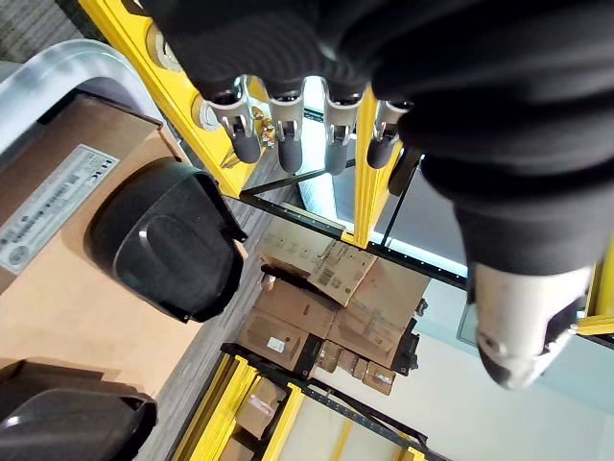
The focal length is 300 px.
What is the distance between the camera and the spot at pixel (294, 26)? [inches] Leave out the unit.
2.6
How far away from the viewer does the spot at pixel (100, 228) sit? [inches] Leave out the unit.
10.1
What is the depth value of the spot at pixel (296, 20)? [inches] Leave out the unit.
2.5
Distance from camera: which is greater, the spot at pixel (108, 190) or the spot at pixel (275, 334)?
spot at pixel (275, 334)
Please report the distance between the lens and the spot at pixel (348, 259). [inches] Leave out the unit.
58.7
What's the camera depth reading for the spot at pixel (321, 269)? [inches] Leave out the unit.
58.5
